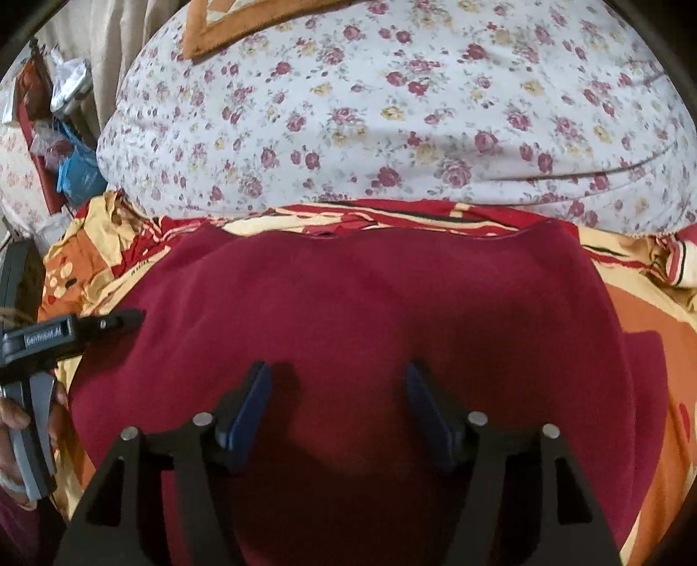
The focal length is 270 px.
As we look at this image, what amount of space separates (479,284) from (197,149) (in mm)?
456

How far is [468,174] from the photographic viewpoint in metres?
0.234

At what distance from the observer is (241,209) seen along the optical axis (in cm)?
36.4

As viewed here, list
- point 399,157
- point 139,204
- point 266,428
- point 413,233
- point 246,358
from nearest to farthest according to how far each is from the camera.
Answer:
point 266,428, point 246,358, point 413,233, point 399,157, point 139,204

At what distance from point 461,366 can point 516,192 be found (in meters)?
0.224

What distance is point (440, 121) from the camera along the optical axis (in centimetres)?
21.8

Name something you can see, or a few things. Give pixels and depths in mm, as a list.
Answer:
- maroon garment (370, 314): 134 mm
- puffy white floral quilt (392, 122): 236 mm

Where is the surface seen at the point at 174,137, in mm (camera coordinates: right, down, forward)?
(-317, -311, 380)

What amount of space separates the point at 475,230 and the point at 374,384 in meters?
0.186

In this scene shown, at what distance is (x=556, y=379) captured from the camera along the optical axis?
0.092 meters

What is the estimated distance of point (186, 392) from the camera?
0.410ft

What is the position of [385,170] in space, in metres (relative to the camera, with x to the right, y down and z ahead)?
(0.053, -0.138, 0.265)

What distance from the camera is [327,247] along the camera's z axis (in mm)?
172

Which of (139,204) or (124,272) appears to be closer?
(124,272)

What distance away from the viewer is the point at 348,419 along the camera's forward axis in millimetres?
108

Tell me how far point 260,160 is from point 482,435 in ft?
1.215

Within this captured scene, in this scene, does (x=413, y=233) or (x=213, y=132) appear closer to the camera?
(x=413, y=233)

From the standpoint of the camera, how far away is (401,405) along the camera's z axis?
0.107m
